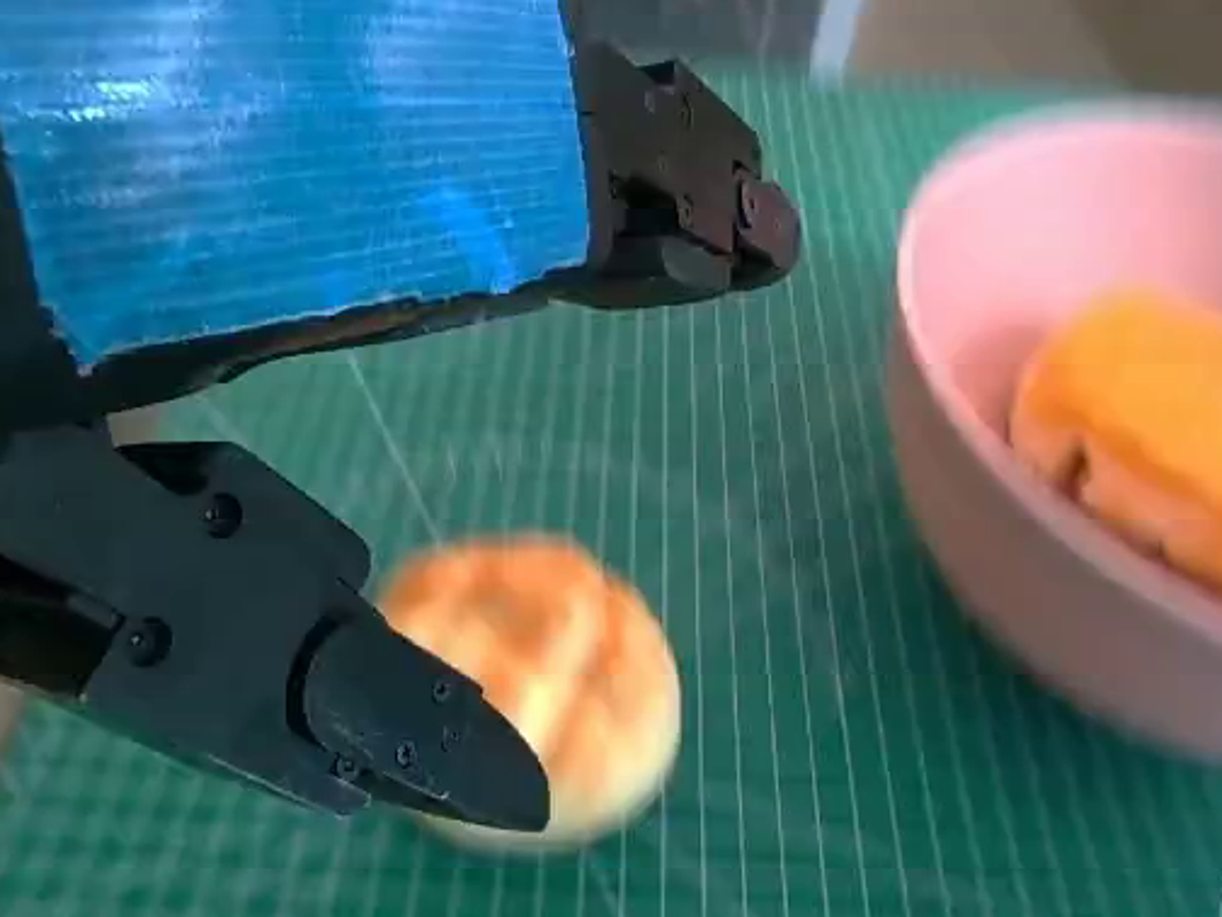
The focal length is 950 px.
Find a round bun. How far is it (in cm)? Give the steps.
Location: (546, 680)
Edge pixels: (509, 537), (567, 844)
Size in the image = sqrt((567 - 509)^2 + (844 - 537)^2) = 312 px
Real size: about 7.0 cm
Distance from the camera = focal length * real size / size in the image = 950 * 7.0 / 312 = 21.3 cm
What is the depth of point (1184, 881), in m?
0.228
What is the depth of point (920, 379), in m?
0.208
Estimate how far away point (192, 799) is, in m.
0.228
